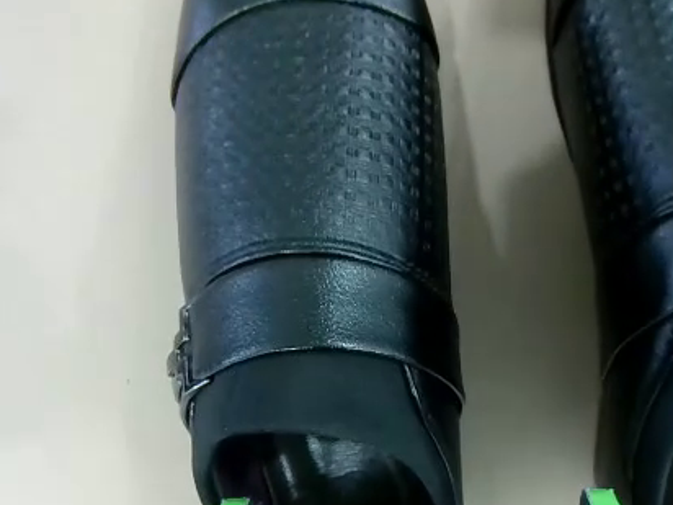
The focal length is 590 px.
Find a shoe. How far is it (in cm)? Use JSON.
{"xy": [317, 366], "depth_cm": 12.6}
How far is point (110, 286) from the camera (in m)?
0.213
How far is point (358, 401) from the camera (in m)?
0.125
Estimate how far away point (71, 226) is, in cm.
20.5
